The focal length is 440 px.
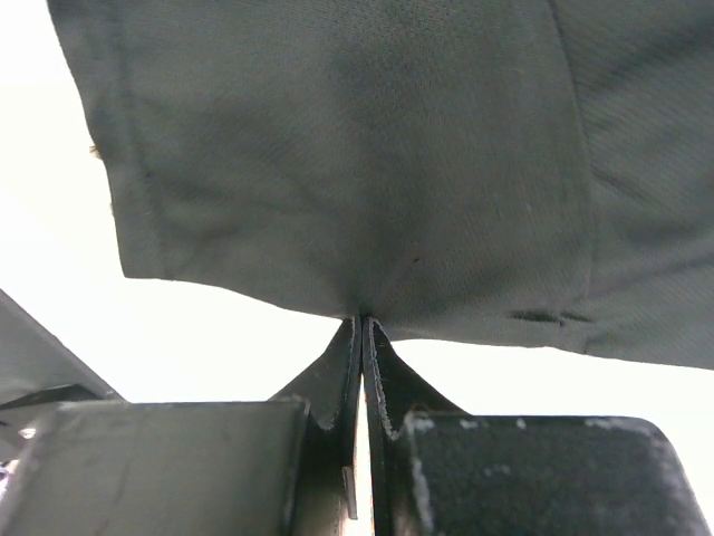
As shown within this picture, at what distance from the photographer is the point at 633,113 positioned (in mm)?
113

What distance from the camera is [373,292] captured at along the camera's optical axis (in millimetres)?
154

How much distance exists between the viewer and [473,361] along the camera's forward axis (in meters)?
0.186

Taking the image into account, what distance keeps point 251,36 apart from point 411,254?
7.8cm

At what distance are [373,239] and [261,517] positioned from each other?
0.118m

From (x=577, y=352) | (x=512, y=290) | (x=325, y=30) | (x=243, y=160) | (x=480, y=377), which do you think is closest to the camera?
(x=325, y=30)

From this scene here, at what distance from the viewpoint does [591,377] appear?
0.187m

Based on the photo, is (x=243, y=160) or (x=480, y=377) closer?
(x=243, y=160)

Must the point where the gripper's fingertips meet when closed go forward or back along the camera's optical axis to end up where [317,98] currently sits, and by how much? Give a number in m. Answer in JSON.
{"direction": "back", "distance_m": 0.031}

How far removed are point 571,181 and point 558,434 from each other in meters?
0.111

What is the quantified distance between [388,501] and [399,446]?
0.83 inches

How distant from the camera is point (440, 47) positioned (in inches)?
4.28

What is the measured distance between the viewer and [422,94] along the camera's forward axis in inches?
4.57

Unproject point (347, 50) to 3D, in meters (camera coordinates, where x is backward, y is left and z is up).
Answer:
(-0.111, 0.005, 0.057)

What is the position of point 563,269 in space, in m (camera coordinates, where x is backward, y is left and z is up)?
(-0.144, -0.065, 0.002)

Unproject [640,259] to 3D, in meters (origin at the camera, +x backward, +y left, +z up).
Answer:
(-0.137, -0.087, 0.005)

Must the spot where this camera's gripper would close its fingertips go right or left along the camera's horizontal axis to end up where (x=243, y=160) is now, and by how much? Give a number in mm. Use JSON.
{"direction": "left", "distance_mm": 35}

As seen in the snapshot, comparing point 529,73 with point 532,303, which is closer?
point 529,73

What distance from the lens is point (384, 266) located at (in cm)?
14.9

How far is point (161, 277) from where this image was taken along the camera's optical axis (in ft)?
0.541

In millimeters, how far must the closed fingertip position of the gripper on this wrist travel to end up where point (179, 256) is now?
71

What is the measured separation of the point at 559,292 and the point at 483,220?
0.132ft

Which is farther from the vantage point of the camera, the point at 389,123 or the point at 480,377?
the point at 480,377

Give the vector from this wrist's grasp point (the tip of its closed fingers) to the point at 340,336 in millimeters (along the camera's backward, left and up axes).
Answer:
(24, 6, 0)

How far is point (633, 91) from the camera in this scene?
11.0cm

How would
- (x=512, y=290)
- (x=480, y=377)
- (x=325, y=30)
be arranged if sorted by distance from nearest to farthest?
(x=325, y=30)
(x=512, y=290)
(x=480, y=377)

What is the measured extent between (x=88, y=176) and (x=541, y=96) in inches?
5.48
